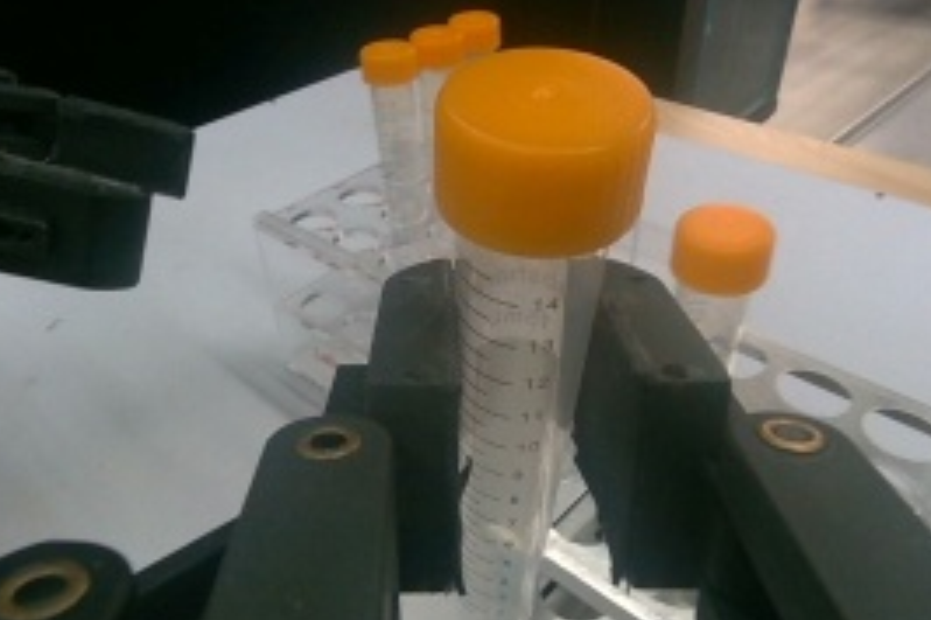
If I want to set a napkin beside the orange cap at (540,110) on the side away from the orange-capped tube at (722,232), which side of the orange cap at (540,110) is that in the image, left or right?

Left.

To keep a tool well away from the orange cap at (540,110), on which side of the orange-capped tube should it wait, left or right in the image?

Right.

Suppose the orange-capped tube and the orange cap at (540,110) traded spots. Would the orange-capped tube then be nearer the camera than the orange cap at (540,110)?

Yes.

